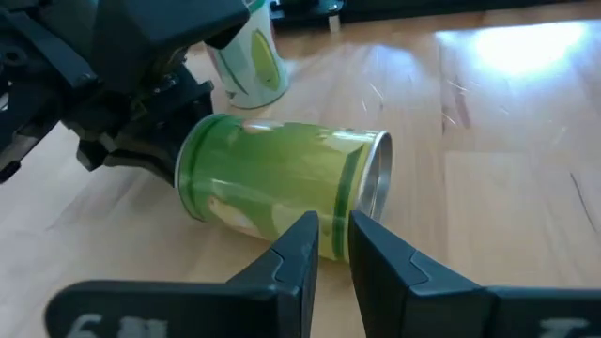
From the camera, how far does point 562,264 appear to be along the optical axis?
0.144 metres

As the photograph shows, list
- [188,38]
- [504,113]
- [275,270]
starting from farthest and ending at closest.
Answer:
[504,113], [188,38], [275,270]

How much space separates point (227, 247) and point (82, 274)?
0.354ft

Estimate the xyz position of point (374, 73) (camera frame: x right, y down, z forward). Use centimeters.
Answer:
(6.8, -9.4, 29.0)

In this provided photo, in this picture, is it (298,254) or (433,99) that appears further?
(433,99)

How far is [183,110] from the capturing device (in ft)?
0.555

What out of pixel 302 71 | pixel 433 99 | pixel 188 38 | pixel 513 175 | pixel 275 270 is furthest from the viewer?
pixel 302 71

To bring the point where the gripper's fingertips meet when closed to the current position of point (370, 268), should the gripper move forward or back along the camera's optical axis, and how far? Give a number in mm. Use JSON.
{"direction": "back", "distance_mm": 31}

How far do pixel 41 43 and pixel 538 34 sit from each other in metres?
0.362

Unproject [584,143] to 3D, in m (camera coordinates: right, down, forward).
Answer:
(0.173, -0.018, 0.185)

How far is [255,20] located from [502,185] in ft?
0.671

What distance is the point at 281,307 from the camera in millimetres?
38

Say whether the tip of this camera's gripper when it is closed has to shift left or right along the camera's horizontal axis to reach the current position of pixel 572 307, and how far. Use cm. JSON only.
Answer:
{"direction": "right", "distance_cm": 2.1}

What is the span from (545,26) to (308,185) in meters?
0.295

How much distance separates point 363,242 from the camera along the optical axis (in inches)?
3.30

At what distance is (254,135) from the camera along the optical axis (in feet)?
0.492

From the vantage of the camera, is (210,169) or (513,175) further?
(513,175)

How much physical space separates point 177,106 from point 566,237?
8.29 inches

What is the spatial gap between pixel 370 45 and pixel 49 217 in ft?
1.142

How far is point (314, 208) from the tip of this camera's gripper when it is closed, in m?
0.023

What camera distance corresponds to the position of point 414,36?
319 mm

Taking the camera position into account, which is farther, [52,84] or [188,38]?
[52,84]

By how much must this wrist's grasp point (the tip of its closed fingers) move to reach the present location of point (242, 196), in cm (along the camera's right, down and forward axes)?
(-3.9, -0.7, 3.5)

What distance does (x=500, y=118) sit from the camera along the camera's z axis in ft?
0.701

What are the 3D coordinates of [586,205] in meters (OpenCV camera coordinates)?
(0.150, 0.017, 0.159)

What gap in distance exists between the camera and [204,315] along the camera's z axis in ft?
0.118

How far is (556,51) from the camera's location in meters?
0.248
